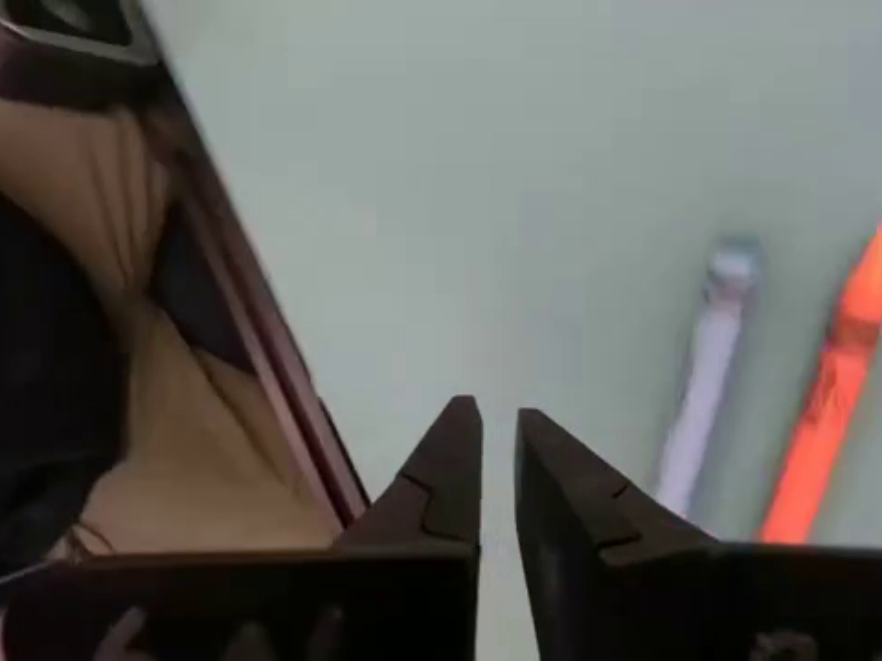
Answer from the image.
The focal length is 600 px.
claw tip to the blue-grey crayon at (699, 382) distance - 60 millimeters.
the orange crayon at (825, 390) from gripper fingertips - 75 millimeters.
